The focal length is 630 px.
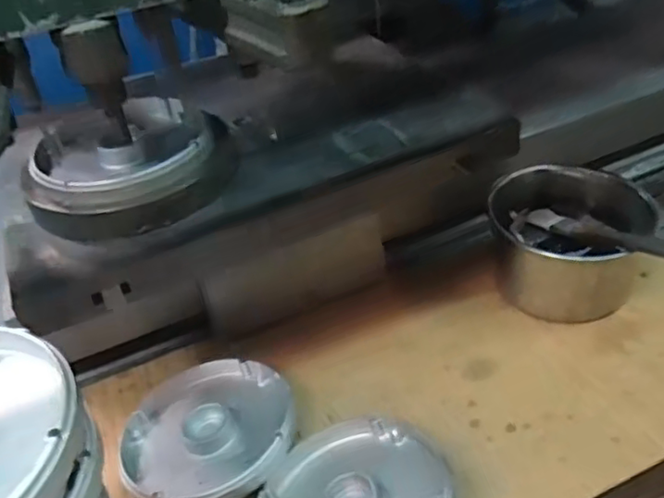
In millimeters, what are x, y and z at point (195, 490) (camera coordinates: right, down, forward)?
(-102, 181, 473)

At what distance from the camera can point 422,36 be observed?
4.194 ft

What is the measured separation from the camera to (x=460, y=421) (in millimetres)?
512

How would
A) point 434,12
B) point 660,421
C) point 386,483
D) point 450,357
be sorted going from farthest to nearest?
point 434,12, point 450,357, point 660,421, point 386,483

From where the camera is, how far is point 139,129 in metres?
0.519

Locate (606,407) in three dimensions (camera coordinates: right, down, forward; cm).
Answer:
(22.9, 13.3, 51.8)

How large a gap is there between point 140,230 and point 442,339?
0.295m

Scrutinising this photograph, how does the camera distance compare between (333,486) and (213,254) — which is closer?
(333,486)

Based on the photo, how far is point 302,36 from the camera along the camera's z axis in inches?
10.77

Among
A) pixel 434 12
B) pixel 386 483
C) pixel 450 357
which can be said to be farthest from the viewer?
pixel 434 12

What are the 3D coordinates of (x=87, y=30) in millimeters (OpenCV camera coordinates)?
(-109, -98, 283)

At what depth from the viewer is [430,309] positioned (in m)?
0.640

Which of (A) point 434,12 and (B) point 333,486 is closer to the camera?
(B) point 333,486

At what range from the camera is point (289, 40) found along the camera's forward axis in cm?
27.4

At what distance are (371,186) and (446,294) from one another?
178mm

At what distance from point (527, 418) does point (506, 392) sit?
2.9cm

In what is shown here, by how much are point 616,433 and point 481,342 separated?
0.137 metres

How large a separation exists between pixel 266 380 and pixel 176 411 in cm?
8.3

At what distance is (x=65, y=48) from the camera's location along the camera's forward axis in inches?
11.26

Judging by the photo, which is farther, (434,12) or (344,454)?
(434,12)

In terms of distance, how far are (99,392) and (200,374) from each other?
0.095 metres

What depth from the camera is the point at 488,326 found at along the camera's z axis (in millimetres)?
601

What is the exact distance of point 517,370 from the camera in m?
0.548
